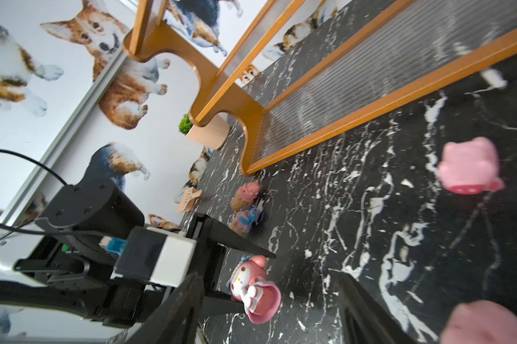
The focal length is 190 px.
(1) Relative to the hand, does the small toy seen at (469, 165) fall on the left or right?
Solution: right
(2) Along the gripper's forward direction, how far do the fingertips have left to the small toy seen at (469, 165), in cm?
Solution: 6.8
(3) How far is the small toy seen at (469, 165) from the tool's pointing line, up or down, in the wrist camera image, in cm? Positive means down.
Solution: -2.9
